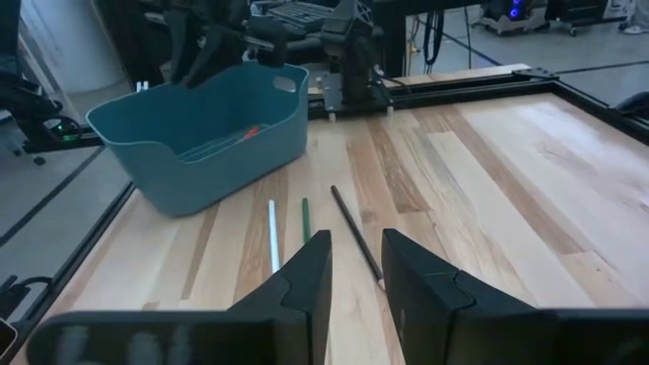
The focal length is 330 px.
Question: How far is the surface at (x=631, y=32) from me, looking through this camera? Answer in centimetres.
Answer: Around 386.8 centimetres.

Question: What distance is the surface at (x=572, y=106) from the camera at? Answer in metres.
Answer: Around 0.566 metres.

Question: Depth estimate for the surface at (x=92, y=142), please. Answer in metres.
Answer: Around 0.625 metres.

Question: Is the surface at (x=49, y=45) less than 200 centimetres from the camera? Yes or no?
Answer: No.

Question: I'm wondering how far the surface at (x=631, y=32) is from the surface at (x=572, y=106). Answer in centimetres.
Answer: Around 487.6 centimetres.

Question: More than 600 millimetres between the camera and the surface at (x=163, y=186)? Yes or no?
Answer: No.

